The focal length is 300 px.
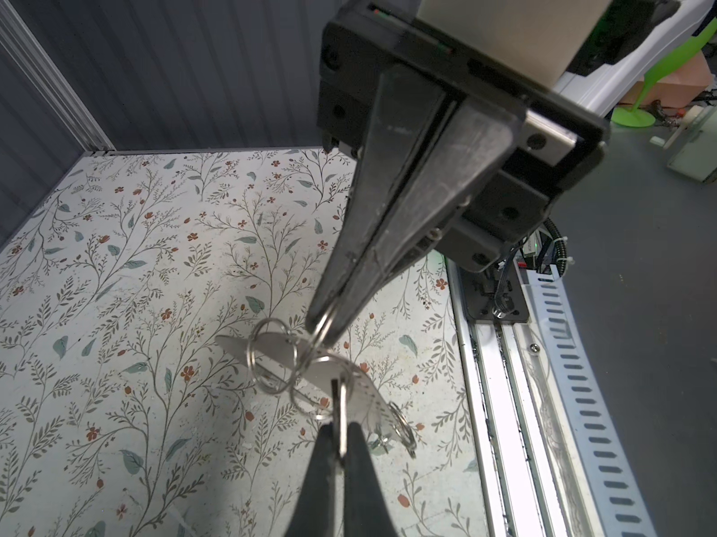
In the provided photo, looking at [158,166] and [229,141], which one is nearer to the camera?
[158,166]

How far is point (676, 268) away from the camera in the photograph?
40.6 cm

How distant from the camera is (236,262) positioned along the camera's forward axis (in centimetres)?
43.1

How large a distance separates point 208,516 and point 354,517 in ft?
0.982

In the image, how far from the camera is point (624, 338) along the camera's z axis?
14.10 inches

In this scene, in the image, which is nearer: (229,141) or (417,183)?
(417,183)

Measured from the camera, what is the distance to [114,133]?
641 mm

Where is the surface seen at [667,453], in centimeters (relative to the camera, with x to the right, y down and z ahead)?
(28.1, 15.8, 29.7)

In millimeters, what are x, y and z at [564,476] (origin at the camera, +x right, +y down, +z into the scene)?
(185, 176, 287)

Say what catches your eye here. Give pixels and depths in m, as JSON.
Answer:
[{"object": "floral table", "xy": [94, 278], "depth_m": 0.420}]

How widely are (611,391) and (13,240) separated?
0.864 meters

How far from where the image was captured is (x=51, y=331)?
374 millimetres

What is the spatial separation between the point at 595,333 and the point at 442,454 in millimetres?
221

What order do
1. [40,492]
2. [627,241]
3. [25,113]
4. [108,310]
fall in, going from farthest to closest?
[25,113] → [627,241] → [108,310] → [40,492]

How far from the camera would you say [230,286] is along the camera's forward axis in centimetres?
40.8

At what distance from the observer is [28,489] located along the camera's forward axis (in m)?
0.279

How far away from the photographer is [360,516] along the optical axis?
0.062 meters

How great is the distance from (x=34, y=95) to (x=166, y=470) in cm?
69.5
